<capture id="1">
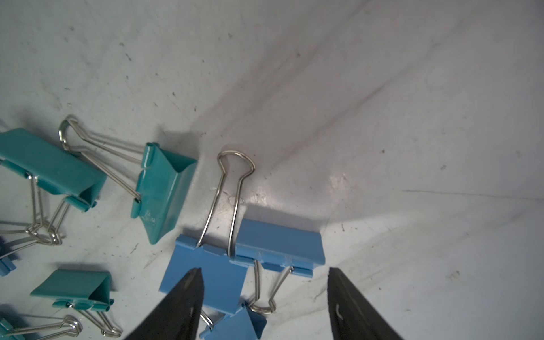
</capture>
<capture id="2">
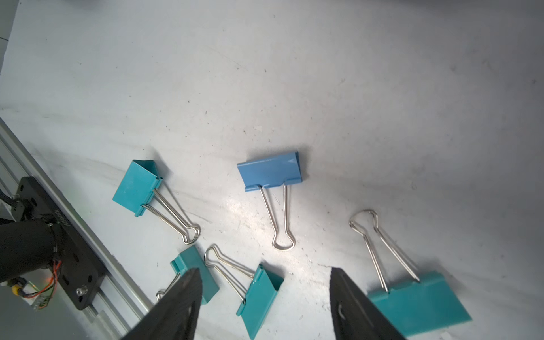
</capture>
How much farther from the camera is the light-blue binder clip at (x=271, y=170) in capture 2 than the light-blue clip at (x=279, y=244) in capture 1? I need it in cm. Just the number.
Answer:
5.1
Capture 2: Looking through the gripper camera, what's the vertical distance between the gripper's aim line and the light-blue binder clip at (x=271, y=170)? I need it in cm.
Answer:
1.6 up
